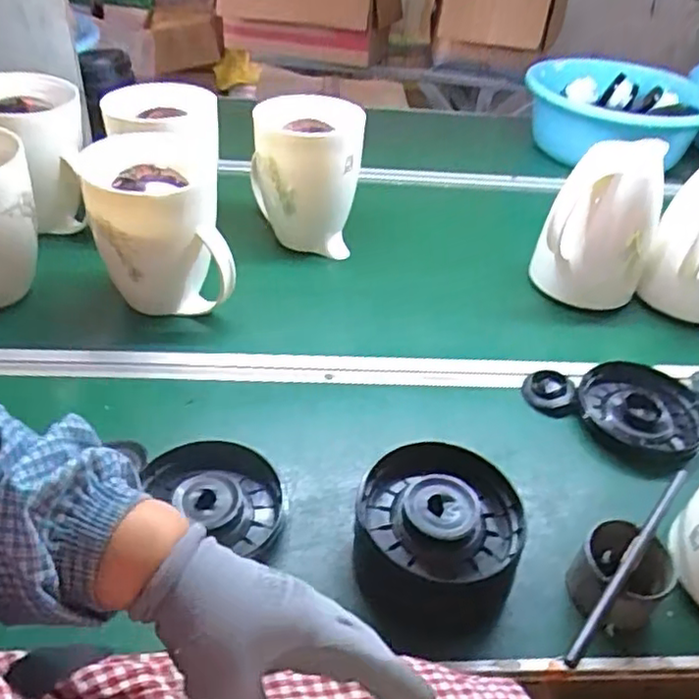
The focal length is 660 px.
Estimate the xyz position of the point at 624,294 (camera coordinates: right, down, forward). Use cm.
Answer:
(36.5, -7.4, 87.3)

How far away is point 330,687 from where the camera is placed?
425 millimetres

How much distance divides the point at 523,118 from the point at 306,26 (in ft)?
1.935

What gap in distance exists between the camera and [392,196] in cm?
100.4

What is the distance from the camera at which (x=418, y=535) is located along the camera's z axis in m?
0.546

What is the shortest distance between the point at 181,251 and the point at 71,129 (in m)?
0.219

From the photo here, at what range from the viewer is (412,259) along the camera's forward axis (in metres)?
0.917

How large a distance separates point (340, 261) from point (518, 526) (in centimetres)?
46.5

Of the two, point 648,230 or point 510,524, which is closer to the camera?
point 510,524

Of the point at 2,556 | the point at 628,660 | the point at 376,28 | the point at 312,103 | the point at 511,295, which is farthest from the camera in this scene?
the point at 376,28

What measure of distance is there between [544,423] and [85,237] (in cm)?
62.2

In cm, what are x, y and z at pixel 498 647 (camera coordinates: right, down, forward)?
(12.0, 24.0, 52.9)

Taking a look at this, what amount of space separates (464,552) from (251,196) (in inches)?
23.78

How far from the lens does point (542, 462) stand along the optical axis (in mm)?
682

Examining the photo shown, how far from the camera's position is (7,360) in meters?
0.693

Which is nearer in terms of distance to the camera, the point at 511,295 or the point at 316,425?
the point at 316,425

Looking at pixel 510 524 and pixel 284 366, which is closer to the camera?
pixel 510 524

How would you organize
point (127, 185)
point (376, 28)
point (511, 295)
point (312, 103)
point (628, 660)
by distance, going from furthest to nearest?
point (376, 28) → point (511, 295) → point (312, 103) → point (127, 185) → point (628, 660)

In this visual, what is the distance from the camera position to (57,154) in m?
0.807

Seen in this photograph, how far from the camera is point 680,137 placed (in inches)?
44.56

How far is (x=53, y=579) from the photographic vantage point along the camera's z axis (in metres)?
0.322

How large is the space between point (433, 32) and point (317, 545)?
218.7cm

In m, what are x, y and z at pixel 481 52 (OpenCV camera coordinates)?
(0.382, -0.859, 1.902)
